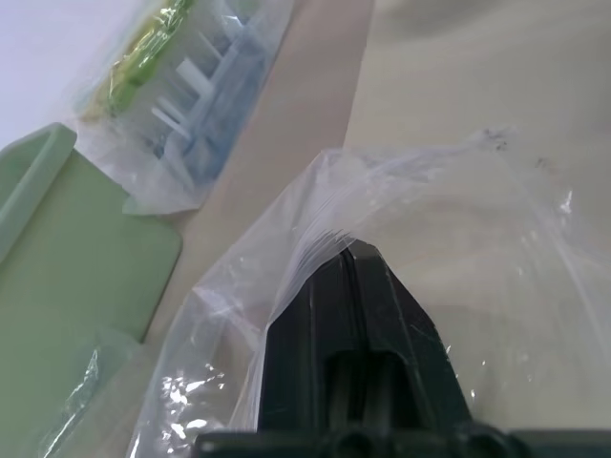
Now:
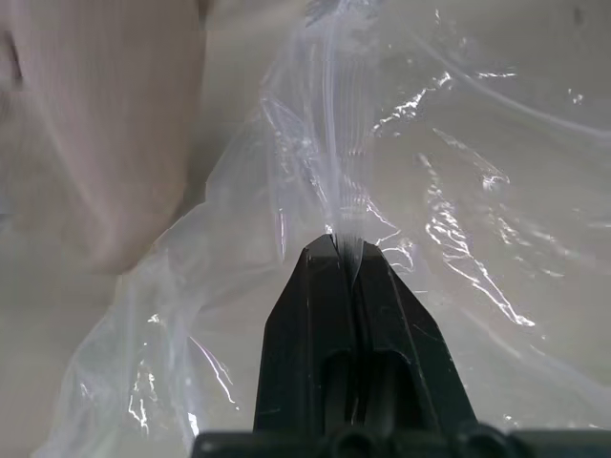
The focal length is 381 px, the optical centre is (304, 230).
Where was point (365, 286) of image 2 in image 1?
on the gripper
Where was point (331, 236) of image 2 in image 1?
moved
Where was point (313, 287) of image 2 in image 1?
on the gripper
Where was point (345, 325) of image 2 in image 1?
on the gripper
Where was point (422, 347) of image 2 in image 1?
on the gripper
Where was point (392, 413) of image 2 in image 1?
on the gripper
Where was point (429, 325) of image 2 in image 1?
on the gripper
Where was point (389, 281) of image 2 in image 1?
on the gripper
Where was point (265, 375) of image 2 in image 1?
on the gripper
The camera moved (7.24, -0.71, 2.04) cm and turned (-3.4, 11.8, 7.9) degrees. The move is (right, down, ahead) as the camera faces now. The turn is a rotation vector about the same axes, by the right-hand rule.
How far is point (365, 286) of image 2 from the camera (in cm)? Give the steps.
Match in image 1: it moves with the camera, so can't triangulate
Estimated depth ≈ 7.3 cm
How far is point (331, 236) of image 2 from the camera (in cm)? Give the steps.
Match in image 1: it moved, so can't triangulate
Estimated depth ≈ 9.2 cm
